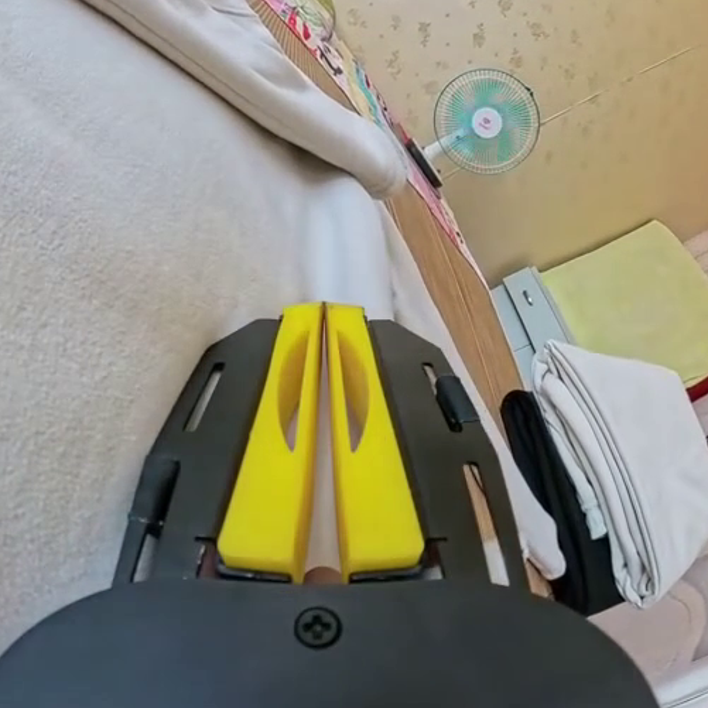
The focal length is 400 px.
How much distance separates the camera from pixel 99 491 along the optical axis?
0.07 meters

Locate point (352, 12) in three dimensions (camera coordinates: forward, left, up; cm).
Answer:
(107.2, -2.1, 118.1)

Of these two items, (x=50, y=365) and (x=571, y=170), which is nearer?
(x=50, y=365)

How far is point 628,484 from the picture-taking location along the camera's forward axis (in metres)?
0.42

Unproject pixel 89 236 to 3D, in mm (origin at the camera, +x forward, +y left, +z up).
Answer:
(87, 69, 30)

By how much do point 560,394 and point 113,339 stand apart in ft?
1.81

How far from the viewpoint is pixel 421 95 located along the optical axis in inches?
53.30

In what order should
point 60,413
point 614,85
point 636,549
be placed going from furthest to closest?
1. point 614,85
2. point 636,549
3. point 60,413

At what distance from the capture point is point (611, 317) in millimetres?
1898

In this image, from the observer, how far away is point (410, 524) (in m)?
0.07

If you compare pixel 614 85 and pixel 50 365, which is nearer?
pixel 50 365

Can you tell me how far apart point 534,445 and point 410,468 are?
1.698 feet

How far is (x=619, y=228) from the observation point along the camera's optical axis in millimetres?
1940

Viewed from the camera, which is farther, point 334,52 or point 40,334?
point 334,52

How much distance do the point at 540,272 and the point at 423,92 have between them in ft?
4.22

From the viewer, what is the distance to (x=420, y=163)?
129.6 centimetres

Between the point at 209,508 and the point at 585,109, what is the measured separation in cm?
202.3

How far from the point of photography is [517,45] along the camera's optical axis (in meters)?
1.19

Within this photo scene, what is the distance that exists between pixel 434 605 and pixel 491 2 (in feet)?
5.61

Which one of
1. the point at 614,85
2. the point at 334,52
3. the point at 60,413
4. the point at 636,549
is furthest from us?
the point at 614,85

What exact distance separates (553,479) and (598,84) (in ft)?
5.69

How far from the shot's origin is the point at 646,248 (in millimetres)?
1890

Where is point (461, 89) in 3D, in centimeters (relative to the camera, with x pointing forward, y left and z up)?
(113.3, -37.9, 87.2)
